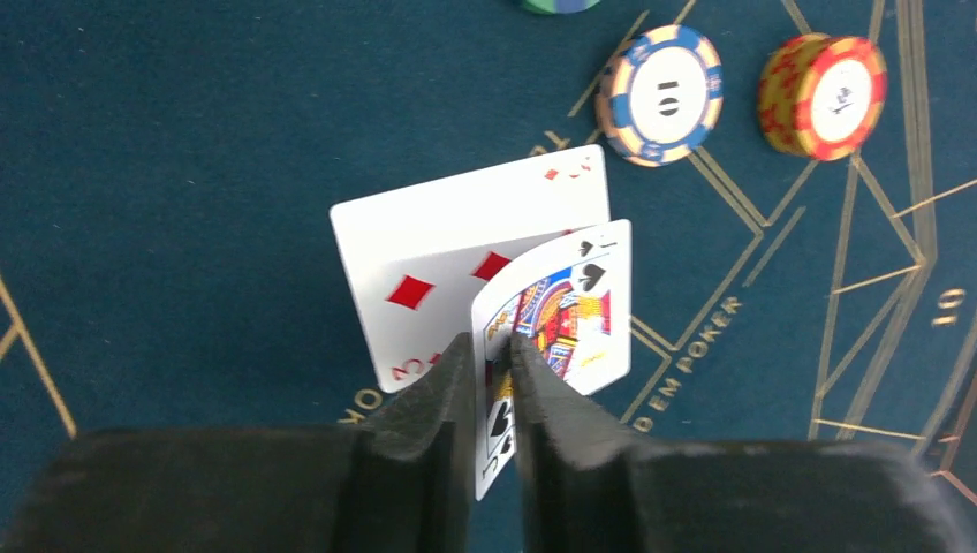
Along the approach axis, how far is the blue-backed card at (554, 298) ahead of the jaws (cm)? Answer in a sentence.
The forward offset of the blue-backed card at (554, 298) from the gripper's fingertips along the gripper's pointing direction is 2.4 cm.
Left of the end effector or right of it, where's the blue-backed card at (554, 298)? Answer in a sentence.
To bring the tool in line with the blue-backed card at (554, 298), nudge it right.
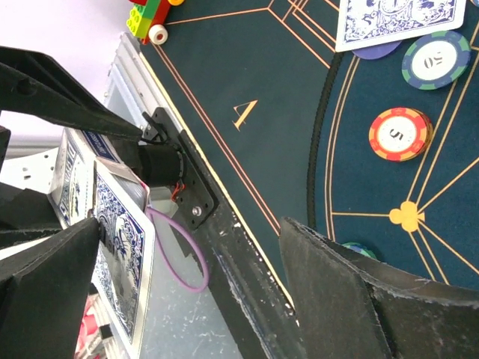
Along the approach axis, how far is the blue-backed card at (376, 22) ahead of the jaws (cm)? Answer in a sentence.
The forward offset of the blue-backed card at (376, 22) from the gripper's fingertips along the gripper's pointing direction is 19.1 cm.
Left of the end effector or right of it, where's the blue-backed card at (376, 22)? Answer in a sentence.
To bring the tool in line with the blue-backed card at (376, 22), nudge it right.
